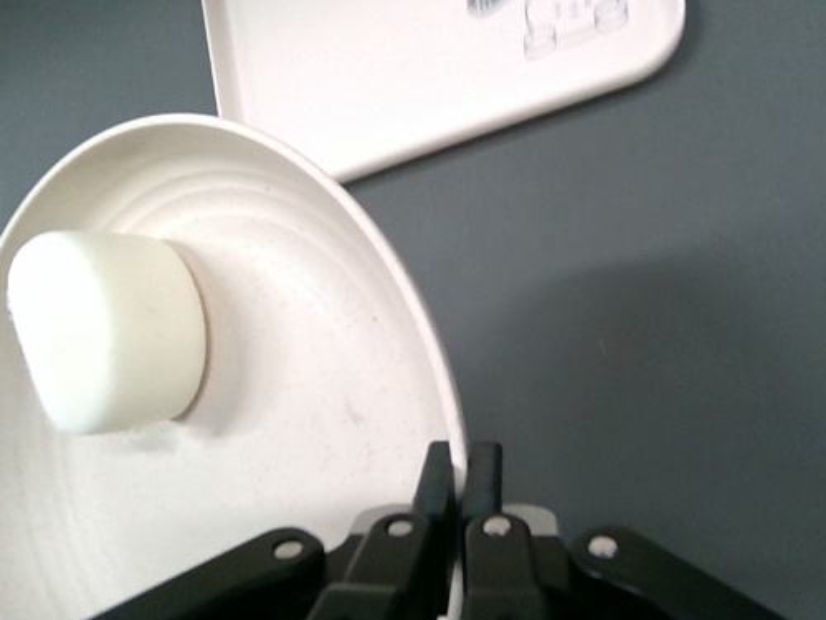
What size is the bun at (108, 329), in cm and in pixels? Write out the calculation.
Physical size ≈ 5.7 cm
Endpoints: (95, 232), (122, 430)
Size in pixels = sqrt((122 - 95)^2 + (430 - 232)^2) = 200 px
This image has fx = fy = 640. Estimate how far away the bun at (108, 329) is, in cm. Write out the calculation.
Depth = focal length * physical size / size in pixels = 640 * 5.7 / 200 = 18.2 cm
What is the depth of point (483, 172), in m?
0.363
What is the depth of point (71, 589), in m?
0.215
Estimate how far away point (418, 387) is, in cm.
17.0
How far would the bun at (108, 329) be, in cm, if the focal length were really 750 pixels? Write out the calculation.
Depth = focal length * physical size / size in pixels = 750 * 5.7 / 200 = 21.4 cm
